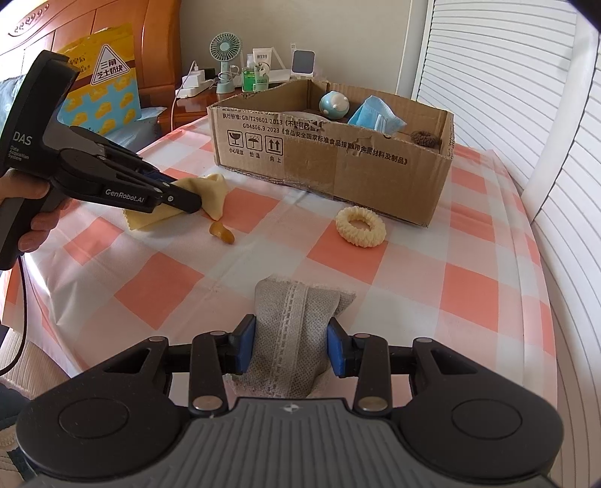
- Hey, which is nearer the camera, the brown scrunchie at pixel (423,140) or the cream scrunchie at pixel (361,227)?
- The cream scrunchie is nearer the lens.
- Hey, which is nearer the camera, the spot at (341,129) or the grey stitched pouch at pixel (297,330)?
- The grey stitched pouch at pixel (297,330) is nearer the lens.
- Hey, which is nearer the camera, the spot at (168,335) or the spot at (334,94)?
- The spot at (168,335) is nearer the lens.
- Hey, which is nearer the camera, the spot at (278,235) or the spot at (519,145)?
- The spot at (278,235) is nearer the lens.
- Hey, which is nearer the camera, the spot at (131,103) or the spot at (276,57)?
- The spot at (131,103) is nearer the lens.
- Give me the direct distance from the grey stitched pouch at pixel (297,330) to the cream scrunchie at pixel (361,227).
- My estimate is 13.2 cm.
